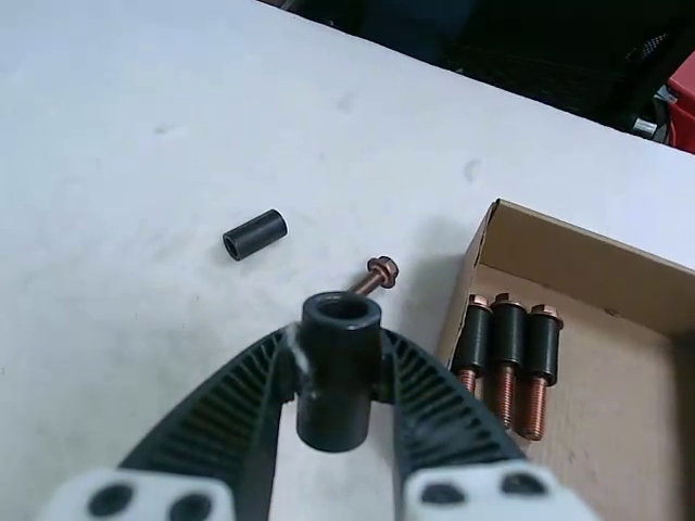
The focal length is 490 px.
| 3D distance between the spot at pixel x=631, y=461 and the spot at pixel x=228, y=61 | 390 mm |
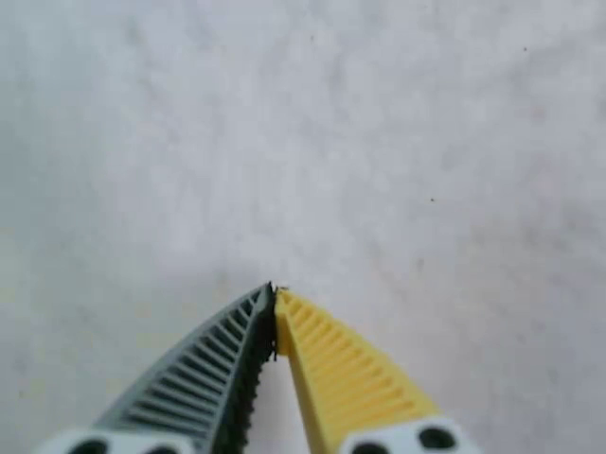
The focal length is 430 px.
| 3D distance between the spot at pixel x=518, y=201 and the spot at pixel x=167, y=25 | 140 mm |
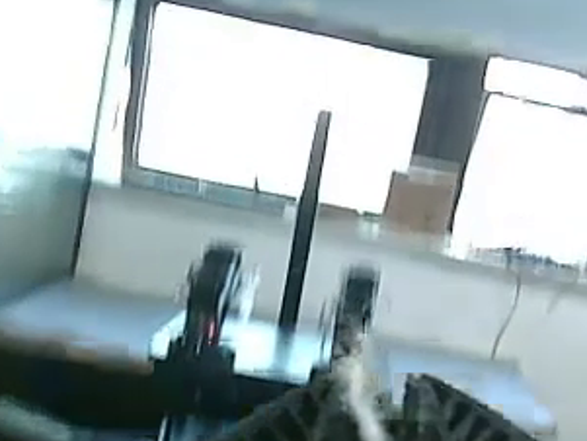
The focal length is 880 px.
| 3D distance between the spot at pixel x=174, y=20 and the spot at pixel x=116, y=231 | 496 mm |
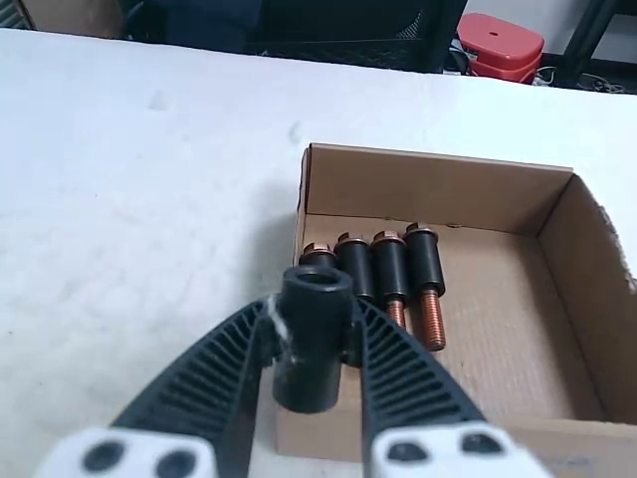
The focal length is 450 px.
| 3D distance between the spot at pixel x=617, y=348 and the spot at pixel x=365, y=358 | 156 mm |
